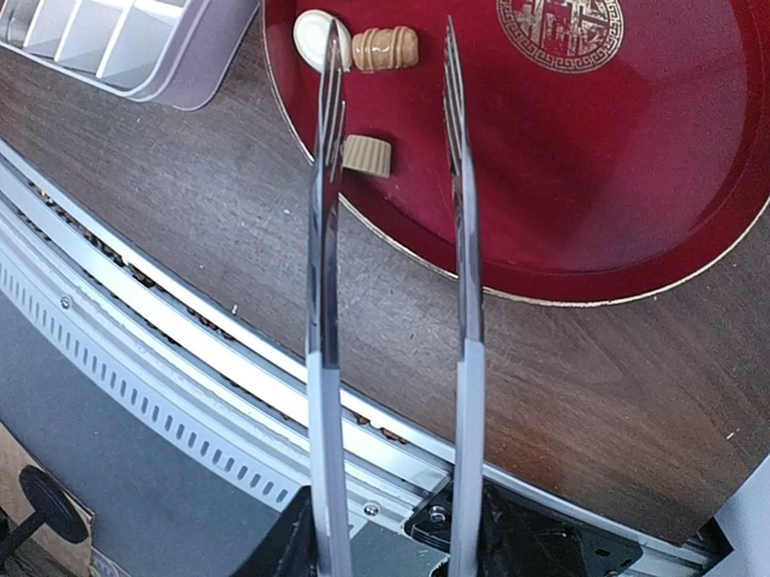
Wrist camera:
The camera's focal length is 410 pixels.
### To centre the white divided box at x=113, y=57, which direction would be productive to pan, right or left?
left

### Where should a robot be, right or left of the white divided box at x=113, y=57, to push it away from the side edge of the picture it's nearest?
left

